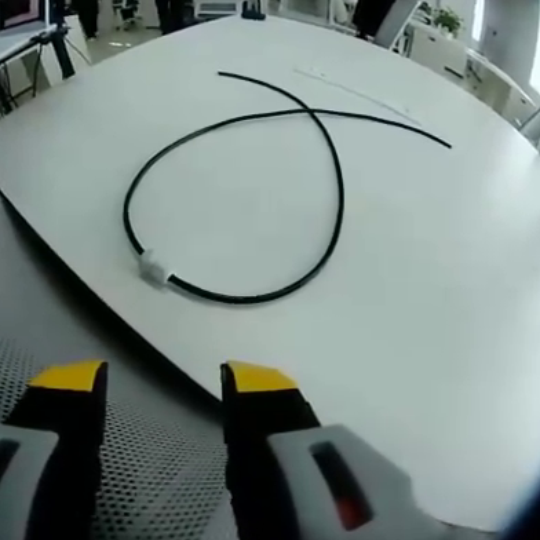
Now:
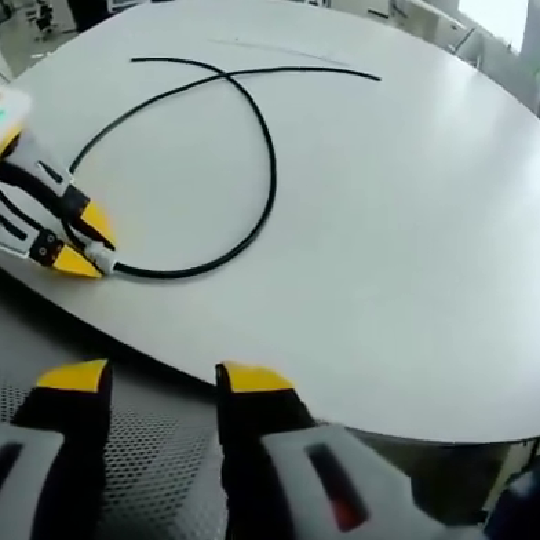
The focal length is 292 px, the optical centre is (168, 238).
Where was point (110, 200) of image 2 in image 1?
[175, 212]
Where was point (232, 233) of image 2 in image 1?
[290, 270]
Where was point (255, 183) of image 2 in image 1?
[320, 225]
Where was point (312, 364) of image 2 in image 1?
[334, 413]
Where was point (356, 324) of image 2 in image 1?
[382, 384]
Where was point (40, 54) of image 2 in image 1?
[120, 43]
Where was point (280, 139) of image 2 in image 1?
[349, 186]
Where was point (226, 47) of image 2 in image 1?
[311, 81]
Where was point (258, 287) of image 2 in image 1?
[304, 329]
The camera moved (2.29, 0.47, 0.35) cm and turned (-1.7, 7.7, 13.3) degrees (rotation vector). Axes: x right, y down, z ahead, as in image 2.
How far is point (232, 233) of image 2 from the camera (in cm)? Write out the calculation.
In image 1: (290, 270)
Lens distortion: too large to triangulate
Depth by eye ~ 25.4 cm
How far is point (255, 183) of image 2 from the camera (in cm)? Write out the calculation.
In image 1: (320, 225)
Lens distortion: too large to triangulate
Depth by eye ~ 28.0 cm
